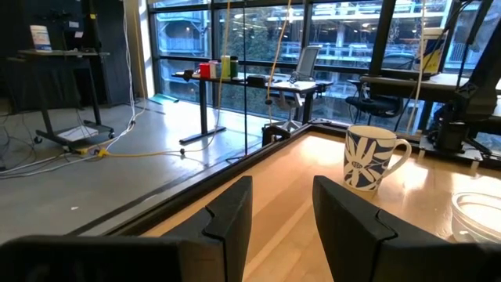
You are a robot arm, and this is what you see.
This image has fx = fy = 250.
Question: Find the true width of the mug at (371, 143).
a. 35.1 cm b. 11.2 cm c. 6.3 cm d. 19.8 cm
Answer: b.

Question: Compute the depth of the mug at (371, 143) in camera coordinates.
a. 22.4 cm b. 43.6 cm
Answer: b.

